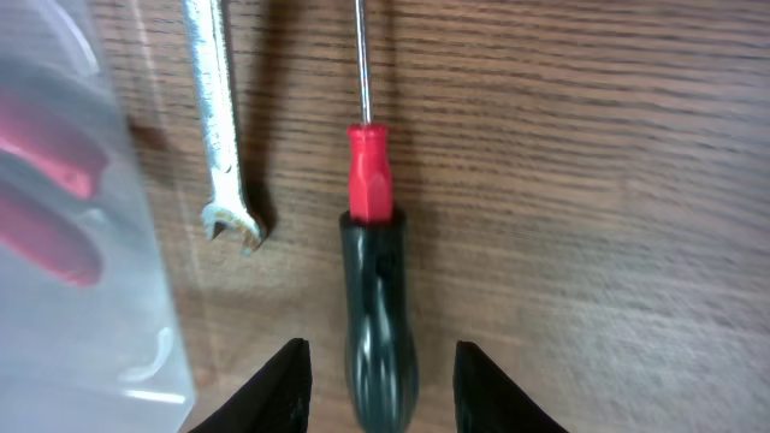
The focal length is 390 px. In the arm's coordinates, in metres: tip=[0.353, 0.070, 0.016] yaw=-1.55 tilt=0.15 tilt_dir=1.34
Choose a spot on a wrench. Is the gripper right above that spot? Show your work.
Wrench: pixel (225, 212)
Where the gripper would land: (387, 325)
Error right in the image ≈ -0.049 m
Error up in the image ≈ 0.026 m
Image right, in the arm's axes = (cos(yaw), sin(yaw)) = (cos(-1.55), sin(-1.55)) = (0.021, -1.000)
Image up, in the arm's axes = (-sin(yaw), cos(yaw)) = (1.000, 0.021)
Move = error right × image right + error up × image up = -0.049 × (0.021, -1.000) + 0.026 × (1.000, 0.021) = (0.025, 0.050) m
New position = tip + move = (0.353, 0.070) + (0.025, 0.050) = (0.378, 0.120) m
Length of the move = √(0.025² + 0.050²) = 0.056 m
Lined up (within 0.02 m)? 0.056 ≥ 0.02, so no
